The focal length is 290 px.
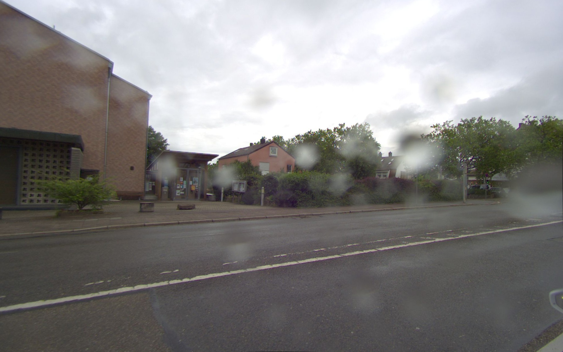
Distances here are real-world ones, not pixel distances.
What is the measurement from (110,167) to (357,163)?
101 feet

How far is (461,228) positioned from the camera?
848cm

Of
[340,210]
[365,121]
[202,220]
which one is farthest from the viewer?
[365,121]

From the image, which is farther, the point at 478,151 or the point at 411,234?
the point at 478,151

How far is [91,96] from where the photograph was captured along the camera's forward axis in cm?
2019

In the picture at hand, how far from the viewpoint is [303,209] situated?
49.7ft

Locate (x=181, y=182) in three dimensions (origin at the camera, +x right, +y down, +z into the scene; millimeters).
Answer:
(-9102, 370, 25853)

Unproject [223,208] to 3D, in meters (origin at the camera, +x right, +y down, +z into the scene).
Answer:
(-3.02, 1.47, 14.54)

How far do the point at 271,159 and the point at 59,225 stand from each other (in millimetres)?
40665

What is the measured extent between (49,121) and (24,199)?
19.4 ft

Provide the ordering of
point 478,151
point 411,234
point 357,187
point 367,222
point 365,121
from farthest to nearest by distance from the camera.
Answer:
point 365,121 > point 478,151 > point 357,187 > point 367,222 > point 411,234

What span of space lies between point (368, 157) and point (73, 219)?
38.9 m

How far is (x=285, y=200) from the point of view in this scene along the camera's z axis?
1708cm

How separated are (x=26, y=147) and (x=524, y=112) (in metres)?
54.1

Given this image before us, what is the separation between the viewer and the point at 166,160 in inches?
1010

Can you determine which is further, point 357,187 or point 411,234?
point 357,187

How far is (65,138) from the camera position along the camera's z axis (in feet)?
51.0

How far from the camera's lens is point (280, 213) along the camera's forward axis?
13.3 metres

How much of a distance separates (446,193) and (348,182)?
478 inches

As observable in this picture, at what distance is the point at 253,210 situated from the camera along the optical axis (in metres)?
14.1

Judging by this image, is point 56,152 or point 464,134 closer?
point 56,152

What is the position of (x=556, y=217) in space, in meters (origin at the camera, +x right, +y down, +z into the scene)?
(11.00, 1.51, 11.66)

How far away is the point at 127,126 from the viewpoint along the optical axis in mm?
23632
